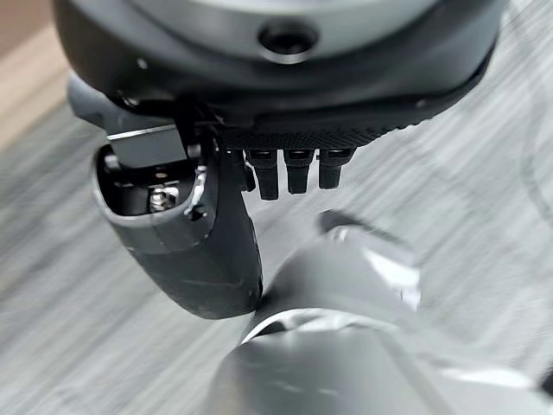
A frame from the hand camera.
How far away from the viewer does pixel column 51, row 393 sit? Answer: ~49.8 centimeters
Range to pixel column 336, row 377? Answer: ~17.6 centimeters
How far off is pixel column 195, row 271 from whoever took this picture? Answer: ~8.7 centimeters
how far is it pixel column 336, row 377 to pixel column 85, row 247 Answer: ~56.2 centimeters
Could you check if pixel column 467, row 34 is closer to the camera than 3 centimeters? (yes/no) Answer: no
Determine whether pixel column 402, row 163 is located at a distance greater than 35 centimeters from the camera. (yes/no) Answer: yes
